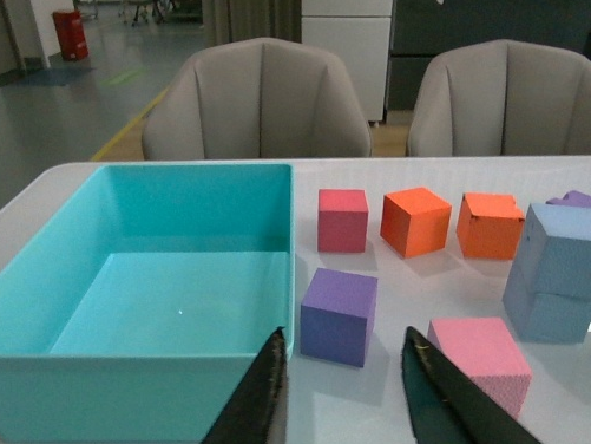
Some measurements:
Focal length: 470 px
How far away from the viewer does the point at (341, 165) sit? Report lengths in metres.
~0.834 metres

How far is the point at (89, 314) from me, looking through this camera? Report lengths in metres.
~0.483 metres

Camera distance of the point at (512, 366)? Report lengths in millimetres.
~338 millimetres

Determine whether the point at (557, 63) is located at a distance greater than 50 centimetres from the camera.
yes

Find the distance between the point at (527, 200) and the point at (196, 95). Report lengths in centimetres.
~68.8 centimetres

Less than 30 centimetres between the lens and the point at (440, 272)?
no

